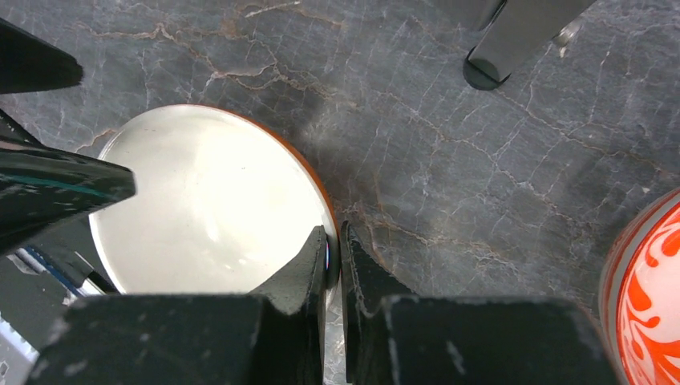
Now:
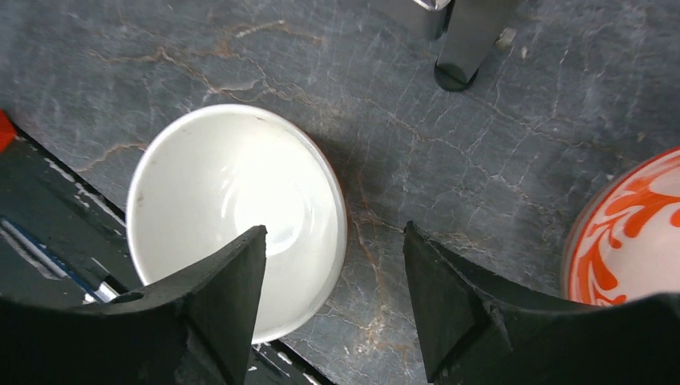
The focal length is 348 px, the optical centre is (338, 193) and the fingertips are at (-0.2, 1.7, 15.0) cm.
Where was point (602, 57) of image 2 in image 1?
[647, 60]
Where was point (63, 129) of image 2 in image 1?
[46, 109]
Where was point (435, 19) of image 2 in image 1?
[486, 7]
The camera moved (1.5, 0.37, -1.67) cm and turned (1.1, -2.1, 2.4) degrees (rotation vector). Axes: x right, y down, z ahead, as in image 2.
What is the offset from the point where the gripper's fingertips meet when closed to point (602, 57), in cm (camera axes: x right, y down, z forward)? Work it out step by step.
Same point in image 1: (647, 60)
Lens distortion: small
Corrected for the turn = (647, 60) rotated by (-1.1, 2.1, -2.4) degrees = (662, 50)
Shift in x = 662 - 602 = 60 px
Pixels from centre = 662 - 338 = 324 px
Depth = (focal length * move right - pixels from centre * move ahead) / shift = (348 * 1.5 - 324 * (-1.67)) / 60 = (522 - (-541.08)) / 60 = 1063.08 / 60 = 17.7 cm
Right of the camera ~ 13.6 cm
Down from the camera ~ -7.0 cm
From the fingertips = (right, down, depth) - fingertips = (13.6, -7.0, 17.7) - (-0.2, 1.7, 15.0) = (13.8, -8.7, 2.7) cm
Between the fingers? no
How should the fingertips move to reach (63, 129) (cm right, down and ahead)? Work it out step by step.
Same point in image 1: (46, 109)
Lens distortion: small
Corrected for the turn = (46, 109) rotated by (-1.1, 2.1, -2.4) degrees = (65, 130)
Shift in x = 65 - 63 = 2 px, too small to triangulate
Depth ~ 25.5 cm
Right of the camera ~ -20.4 cm
Down from the camera ~ -4.8 cm
From the fingertips = (right, down, depth) - fingertips = (-20.4, -4.8, 25.5) - (-0.2, 1.7, 15.0) = (-20.2, -6.5, 10.5) cm
Between the fingers? no
